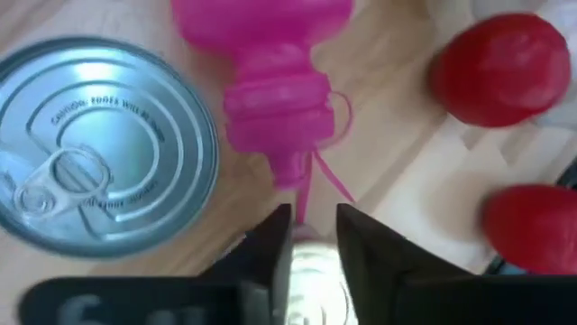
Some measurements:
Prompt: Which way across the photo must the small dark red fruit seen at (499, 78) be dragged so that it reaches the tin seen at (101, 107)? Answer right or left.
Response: left

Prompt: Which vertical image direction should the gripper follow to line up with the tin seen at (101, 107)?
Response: up

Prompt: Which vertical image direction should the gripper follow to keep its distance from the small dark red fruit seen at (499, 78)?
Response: down

